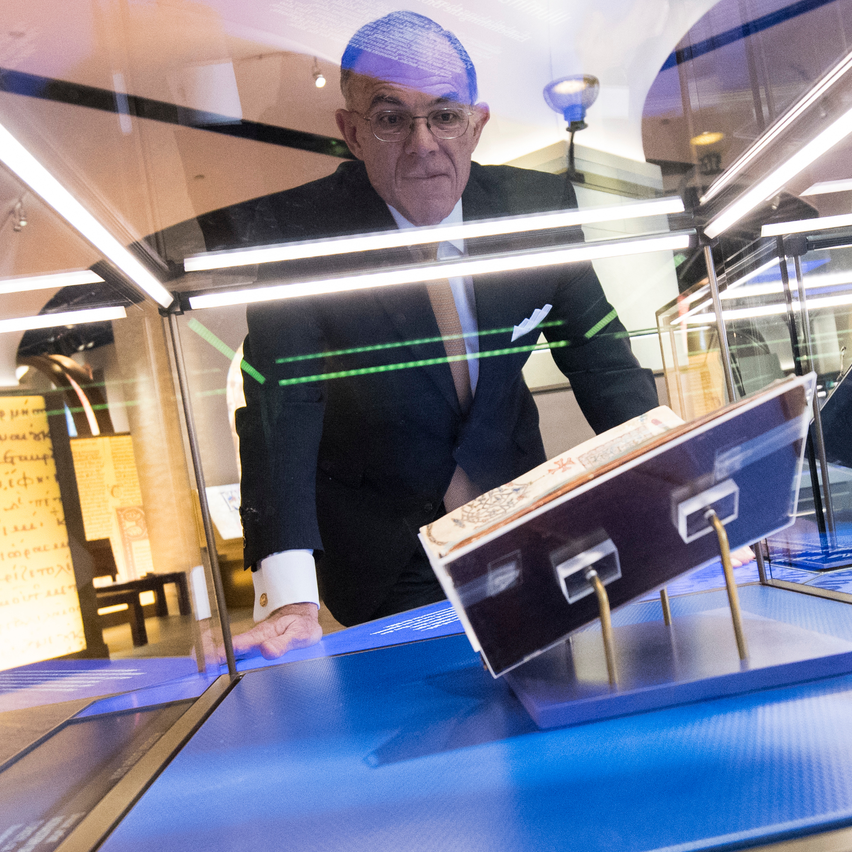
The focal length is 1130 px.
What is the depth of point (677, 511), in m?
0.891
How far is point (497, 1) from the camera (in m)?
1.539
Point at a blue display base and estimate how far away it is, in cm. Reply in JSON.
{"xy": [576, 799], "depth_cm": 70.8}
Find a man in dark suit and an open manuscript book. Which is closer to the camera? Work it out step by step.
Man in dark suit: at (399, 349), depth: about 144.0 cm
Open manuscript book: at (615, 519), depth: about 86.9 cm
Comparison: 86.9 < 144.0
Closer: open manuscript book
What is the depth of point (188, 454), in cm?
144.5
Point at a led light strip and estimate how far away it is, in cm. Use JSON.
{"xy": [431, 234], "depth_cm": 146.7}
